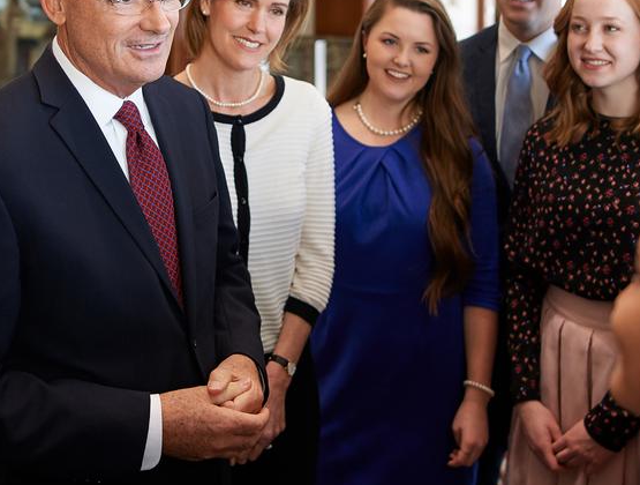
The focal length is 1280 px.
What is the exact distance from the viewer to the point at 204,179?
2.48 m

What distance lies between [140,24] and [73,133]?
24 cm

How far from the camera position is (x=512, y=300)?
3206 mm

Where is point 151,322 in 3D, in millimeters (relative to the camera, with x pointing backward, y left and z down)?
(-2266, 296, 141)

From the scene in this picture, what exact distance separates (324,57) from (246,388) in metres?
7.31

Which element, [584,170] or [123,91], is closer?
[123,91]

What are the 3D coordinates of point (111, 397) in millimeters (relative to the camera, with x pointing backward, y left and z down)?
(-2195, 356, 265)

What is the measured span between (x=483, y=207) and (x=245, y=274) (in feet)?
2.92

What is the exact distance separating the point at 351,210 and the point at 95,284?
1151 millimetres

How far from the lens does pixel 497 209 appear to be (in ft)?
11.0

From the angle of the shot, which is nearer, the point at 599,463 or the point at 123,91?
the point at 123,91

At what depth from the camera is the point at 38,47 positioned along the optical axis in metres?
7.69

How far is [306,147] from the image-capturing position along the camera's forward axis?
3.01m

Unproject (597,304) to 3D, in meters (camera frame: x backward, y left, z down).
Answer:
(-2.98, -0.65, 0.14)

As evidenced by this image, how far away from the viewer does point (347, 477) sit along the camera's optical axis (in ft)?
10.9

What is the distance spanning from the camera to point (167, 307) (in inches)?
90.1

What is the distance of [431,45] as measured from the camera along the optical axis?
10.9 ft

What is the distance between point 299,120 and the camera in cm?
301

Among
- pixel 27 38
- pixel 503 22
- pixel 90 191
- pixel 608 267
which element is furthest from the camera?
pixel 27 38

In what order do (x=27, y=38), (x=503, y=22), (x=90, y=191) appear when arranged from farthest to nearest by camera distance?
1. (x=27, y=38)
2. (x=503, y=22)
3. (x=90, y=191)

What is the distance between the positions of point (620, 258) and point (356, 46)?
973 millimetres

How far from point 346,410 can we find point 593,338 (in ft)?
2.30

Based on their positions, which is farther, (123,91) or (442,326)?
(442,326)
